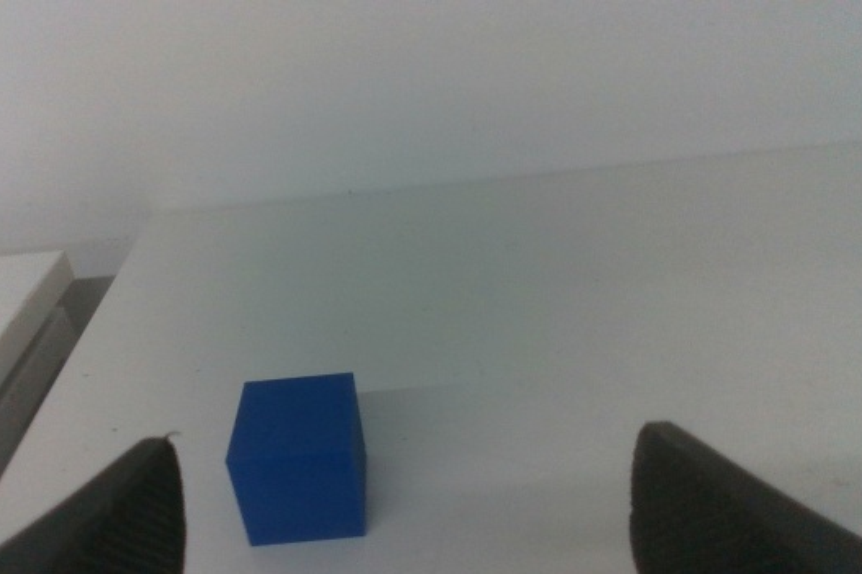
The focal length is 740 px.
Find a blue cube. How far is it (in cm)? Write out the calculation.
Pixel: (298, 455)
Endpoints: (288, 378), (303, 540)
Apparent span = √((303 - 288)² + (540 - 378)²) = 163 px
True span ≈ 6.8 cm
Distance = focal length · true span / apparent span = 740 · 6.8 / 163 = 30.9 cm
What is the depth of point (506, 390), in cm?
38.8
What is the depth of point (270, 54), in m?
0.563
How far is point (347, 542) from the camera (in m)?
0.314
